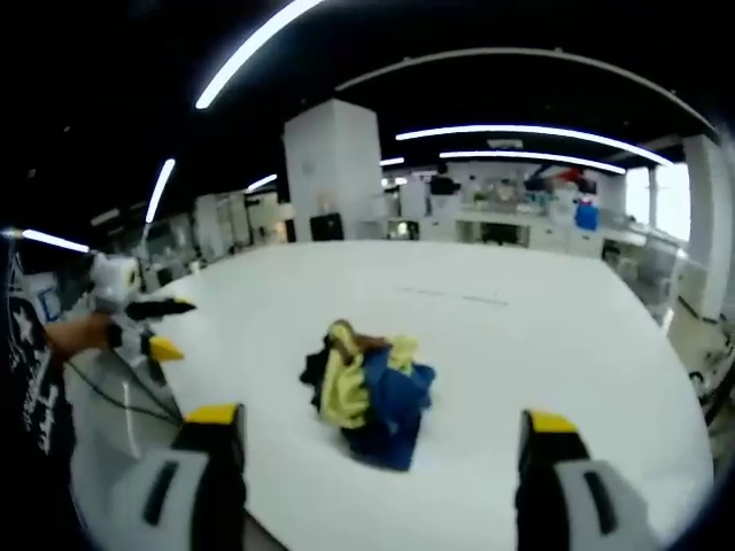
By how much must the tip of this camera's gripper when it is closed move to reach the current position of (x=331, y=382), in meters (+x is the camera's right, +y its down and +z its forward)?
(-0.063, 0.039, 0.125)

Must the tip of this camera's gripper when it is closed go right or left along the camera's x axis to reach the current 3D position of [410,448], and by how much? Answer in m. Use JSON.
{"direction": "right", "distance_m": 0.022}

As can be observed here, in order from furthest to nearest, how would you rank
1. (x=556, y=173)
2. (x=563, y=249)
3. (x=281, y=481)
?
(x=556, y=173) > (x=563, y=249) > (x=281, y=481)

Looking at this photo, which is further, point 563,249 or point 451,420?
point 563,249

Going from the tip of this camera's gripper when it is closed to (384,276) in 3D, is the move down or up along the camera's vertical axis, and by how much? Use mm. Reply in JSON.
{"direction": "up", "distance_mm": 124}

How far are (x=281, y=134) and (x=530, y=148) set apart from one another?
5.830 meters

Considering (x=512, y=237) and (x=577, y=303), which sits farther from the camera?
(x=512, y=237)

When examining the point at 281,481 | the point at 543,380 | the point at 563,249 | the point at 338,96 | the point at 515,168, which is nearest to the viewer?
the point at 281,481

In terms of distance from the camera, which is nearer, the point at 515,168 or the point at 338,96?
the point at 338,96

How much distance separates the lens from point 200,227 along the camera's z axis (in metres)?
4.444

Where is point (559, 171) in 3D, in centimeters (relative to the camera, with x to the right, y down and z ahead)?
(470.1, -326.4, 426.3)

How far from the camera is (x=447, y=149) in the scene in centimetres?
542.7

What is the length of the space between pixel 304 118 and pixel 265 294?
10.066 ft

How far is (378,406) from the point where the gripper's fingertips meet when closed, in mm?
109

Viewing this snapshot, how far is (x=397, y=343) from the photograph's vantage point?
1.037 feet

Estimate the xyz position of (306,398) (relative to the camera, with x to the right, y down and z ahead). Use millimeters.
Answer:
(-100, 141, 305)

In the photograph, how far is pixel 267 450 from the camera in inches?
8.65

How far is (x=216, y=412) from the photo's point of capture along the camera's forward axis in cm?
7.8

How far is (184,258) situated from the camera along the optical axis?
416.5 centimetres

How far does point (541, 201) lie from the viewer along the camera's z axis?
4.293 meters

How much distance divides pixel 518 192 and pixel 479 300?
576.9 centimetres

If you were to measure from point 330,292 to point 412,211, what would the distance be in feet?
6.929

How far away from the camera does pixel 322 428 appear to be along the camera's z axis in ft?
0.836

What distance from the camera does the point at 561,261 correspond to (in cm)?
76.2

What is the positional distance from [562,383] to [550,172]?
6.818 metres

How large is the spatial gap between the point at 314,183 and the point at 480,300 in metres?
2.929

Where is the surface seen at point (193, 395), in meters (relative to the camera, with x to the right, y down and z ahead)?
(-0.314, 0.167, 0.298)
